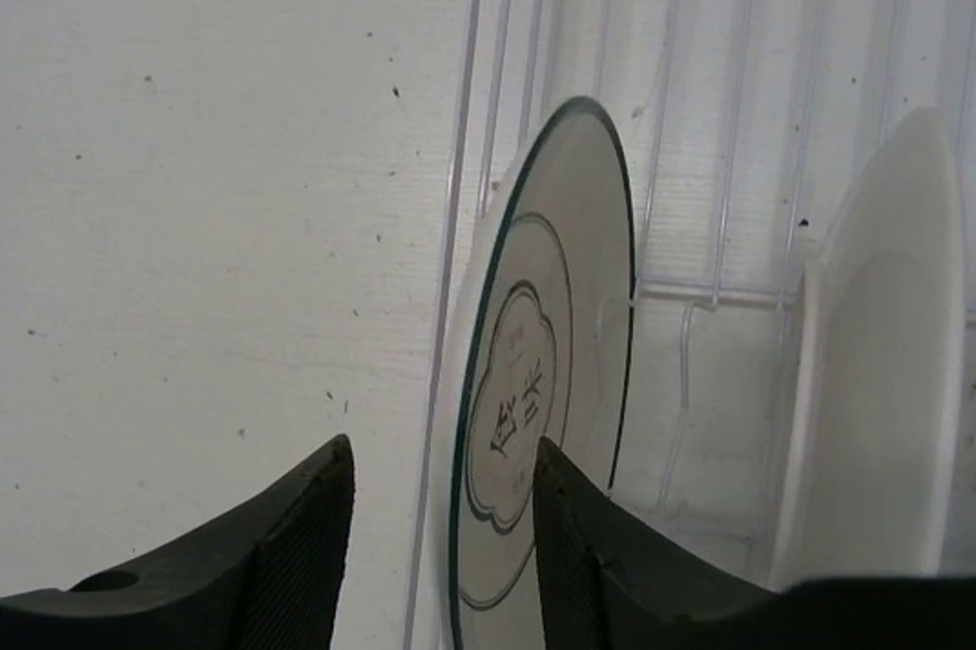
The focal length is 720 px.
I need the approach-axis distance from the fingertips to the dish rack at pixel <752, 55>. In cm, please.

Close to 24.1 cm.

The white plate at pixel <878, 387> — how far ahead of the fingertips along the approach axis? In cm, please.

1.4 cm.

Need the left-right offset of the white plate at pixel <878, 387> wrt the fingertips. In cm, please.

9.4 cm right to line up with the white plate at pixel <878, 387>.

